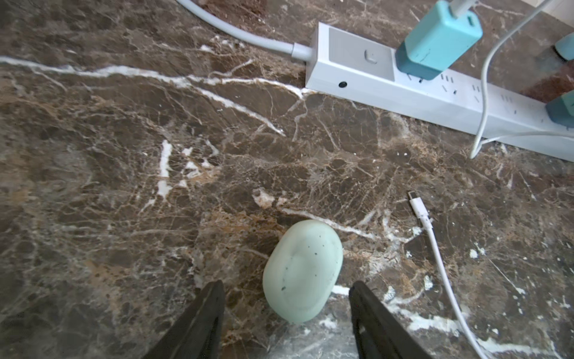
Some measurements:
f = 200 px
gripper pushed 5.9cm where it points... still short of the power strip?

Yes

Should the end effector go left or right so it's aligned with the teal charger at <443, 35>?

Right

After a 8.9cm push forward along its pointing axis, is the end effector still shy of the teal charger at <443, 35>?

Yes

In the robot's wrist image, does the tool tip move up or down to aim at the power strip?

Up

How far is the power strip displaced sideways from the gripper fingers in centimeters?

Right: 5.9cm

How big a vertical shift, in the gripper's own frame, aims the gripper at the teal charger at <443, 35> in centimeters?

Up: 11.1cm

